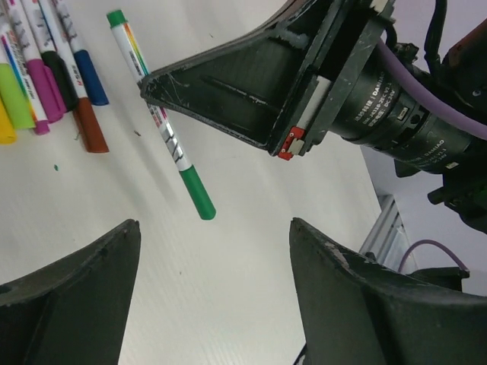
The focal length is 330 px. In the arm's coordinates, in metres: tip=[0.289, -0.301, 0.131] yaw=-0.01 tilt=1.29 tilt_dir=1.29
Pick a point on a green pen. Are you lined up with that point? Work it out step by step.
Green pen: at (168, 136)
Where the gripper would land if lowered vertically: (98, 246)
Offset right in the picture ≈ 0.006 m
Offset up in the picture ≈ 0.062 m
Picture right, in the arm's axes = (cos(yaw), sin(yaw)) = (cos(-0.01), sin(-0.01)) = (1.000, -0.010)
Picture up, in the arm's axes = (-sin(yaw), cos(yaw)) = (0.010, 1.000)
Move = offset right × picture right + offset up × picture up = 0.006 × (1.000, -0.010) + 0.062 × (0.010, 1.000) = (0.007, 0.062) m
Target = tip + move = (0.289, -0.301) + (0.007, 0.062) = (0.296, -0.239) m
Distance to move = √(0.007² + 0.062²) = 0.062 m
Lined up (within 0.02 m)? 0.062 ≥ 0.02, so no
